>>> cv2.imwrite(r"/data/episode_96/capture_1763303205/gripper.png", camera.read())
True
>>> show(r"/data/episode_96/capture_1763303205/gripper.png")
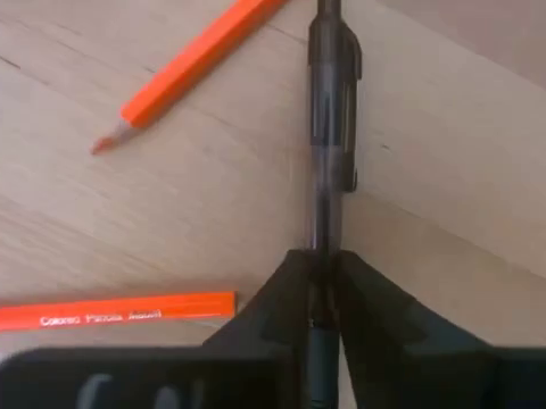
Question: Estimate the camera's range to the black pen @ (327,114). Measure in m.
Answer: 0.085 m

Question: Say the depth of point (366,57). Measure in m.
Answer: 0.088 m

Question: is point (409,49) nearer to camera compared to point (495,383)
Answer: no

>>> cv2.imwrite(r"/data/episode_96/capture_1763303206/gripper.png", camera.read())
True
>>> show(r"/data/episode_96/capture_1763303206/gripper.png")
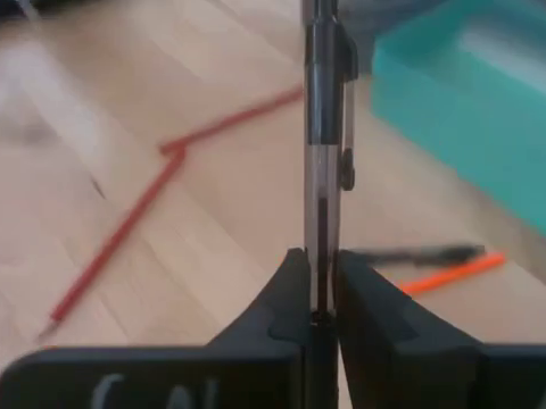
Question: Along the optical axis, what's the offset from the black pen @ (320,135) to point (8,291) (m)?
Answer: 0.165 m

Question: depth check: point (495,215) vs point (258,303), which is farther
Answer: point (495,215)

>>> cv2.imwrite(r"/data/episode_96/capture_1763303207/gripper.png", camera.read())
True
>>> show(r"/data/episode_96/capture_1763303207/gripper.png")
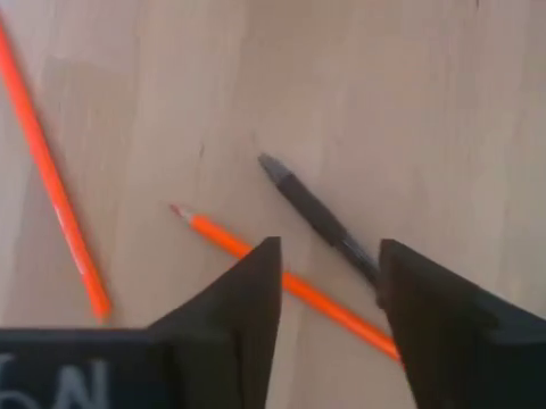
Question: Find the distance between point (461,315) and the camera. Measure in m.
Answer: 0.064 m

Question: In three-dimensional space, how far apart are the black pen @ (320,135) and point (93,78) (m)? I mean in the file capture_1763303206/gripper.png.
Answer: 0.366 m

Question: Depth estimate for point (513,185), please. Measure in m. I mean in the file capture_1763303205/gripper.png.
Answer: 0.092 m

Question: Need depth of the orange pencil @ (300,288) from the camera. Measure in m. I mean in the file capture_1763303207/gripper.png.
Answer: 0.178 m

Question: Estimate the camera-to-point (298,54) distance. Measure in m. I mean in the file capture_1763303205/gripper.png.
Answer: 0.088 m

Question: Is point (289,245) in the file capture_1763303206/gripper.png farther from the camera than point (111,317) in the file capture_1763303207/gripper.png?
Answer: yes

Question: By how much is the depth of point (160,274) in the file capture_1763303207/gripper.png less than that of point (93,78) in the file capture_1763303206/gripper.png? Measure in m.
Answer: 0.201 m

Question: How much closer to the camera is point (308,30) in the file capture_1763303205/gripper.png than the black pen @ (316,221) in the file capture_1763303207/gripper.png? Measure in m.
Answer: 0.090 m

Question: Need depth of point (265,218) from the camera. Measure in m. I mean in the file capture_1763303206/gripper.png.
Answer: 0.291 m

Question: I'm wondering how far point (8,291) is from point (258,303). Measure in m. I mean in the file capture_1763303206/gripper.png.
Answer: 0.265 m

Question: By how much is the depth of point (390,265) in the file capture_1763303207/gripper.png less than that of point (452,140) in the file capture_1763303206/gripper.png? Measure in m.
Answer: 0.205 m

